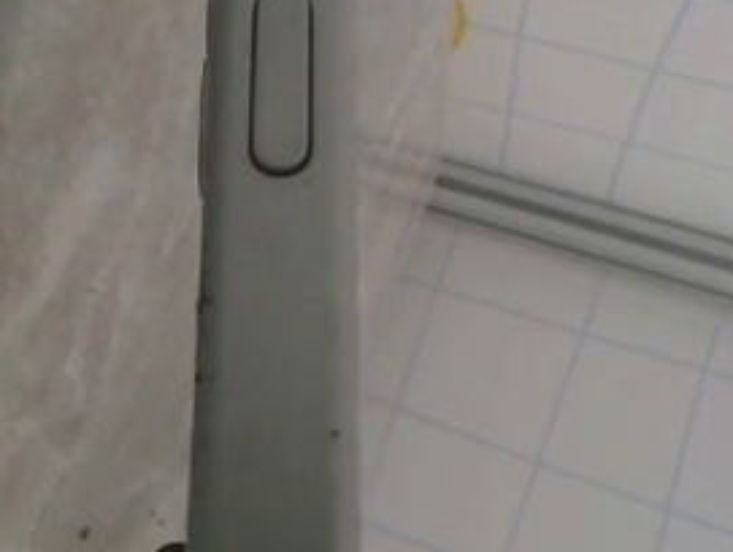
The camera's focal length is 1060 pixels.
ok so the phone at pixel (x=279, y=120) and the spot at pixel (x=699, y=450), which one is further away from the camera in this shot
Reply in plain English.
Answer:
In this photo, of the phone at pixel (x=279, y=120) and the spot at pixel (x=699, y=450), the more distant one is the spot at pixel (x=699, y=450).
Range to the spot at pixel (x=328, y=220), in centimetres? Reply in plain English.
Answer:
The distance from the camera to the spot at pixel (x=328, y=220) is 7.0 cm.
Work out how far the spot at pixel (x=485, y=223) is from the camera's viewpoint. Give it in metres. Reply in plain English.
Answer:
The spot at pixel (x=485, y=223) has a depth from the camera of 0.730 m.
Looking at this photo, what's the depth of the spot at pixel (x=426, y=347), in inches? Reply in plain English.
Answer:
In camera coordinates, the spot at pixel (x=426, y=347) has a depth of 28.1 in.
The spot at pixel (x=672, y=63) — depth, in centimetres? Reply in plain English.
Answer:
The spot at pixel (x=672, y=63) is at a depth of 56.2 cm.
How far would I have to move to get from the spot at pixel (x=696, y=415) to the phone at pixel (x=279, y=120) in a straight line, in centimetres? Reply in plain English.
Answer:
Between the spot at pixel (x=696, y=415) and the phone at pixel (x=279, y=120), the distance is 66.4 cm.
